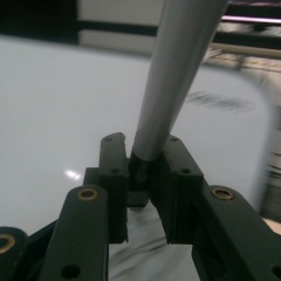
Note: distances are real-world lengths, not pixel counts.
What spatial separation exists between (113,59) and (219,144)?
0.084 metres

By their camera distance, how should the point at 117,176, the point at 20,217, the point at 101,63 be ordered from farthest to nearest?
1. the point at 101,63
2. the point at 20,217
3. the point at 117,176

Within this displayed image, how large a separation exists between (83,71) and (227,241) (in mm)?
139

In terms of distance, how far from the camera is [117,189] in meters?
0.077

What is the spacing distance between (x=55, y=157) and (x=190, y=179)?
0.303ft

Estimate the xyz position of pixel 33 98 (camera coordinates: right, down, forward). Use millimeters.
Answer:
(-72, -28, 165)

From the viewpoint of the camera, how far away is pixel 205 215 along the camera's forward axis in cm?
7.0

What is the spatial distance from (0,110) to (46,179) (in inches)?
2.66

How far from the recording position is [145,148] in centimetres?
8.3

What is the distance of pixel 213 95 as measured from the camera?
0.469 feet

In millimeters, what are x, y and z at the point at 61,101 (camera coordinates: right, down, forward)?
(-51, -25, 159)

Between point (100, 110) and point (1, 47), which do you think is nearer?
point (100, 110)

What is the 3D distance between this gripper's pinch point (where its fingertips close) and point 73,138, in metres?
0.050

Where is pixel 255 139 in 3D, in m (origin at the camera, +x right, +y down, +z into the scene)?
(0.056, 0.000, 0.129)

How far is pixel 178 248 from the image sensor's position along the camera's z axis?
105mm

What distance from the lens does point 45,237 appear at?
63mm

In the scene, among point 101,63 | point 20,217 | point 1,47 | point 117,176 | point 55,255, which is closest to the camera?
point 55,255

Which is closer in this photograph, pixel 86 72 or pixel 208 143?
pixel 208 143

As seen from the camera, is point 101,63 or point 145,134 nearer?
point 145,134

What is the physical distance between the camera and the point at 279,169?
68.31 inches

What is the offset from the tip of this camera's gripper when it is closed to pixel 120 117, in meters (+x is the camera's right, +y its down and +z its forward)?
(-0.010, -0.019, 0.032)

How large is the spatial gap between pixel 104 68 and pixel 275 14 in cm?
142.8

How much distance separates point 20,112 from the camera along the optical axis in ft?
0.533

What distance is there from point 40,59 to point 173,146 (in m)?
0.135

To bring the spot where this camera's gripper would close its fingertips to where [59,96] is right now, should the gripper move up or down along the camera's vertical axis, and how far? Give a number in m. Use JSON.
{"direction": "up", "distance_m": 0.035}

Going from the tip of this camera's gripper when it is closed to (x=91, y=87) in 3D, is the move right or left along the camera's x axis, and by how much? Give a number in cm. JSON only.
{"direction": "left", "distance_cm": 2.9}

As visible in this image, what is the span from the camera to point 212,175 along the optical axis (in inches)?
4.98
